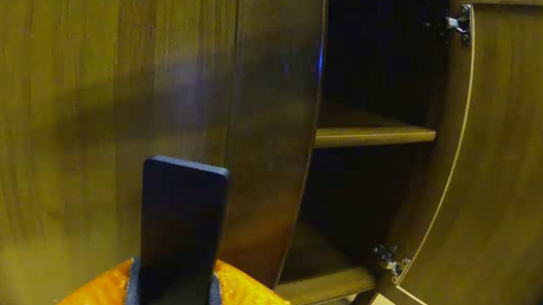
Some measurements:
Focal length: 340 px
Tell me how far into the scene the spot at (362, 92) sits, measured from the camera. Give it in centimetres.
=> About 49.6 cm.
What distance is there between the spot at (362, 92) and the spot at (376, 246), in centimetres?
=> About 27.1 cm.
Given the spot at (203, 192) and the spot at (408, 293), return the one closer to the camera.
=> The spot at (203, 192).
